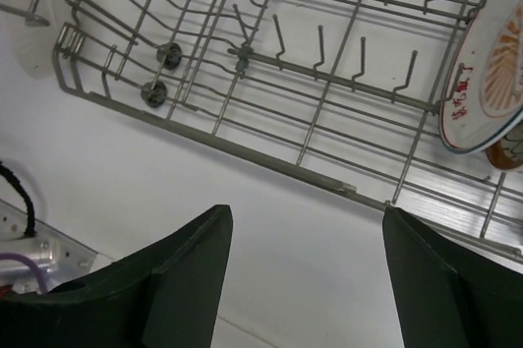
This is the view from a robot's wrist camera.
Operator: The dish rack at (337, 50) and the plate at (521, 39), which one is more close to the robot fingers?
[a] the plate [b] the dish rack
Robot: [a] the plate
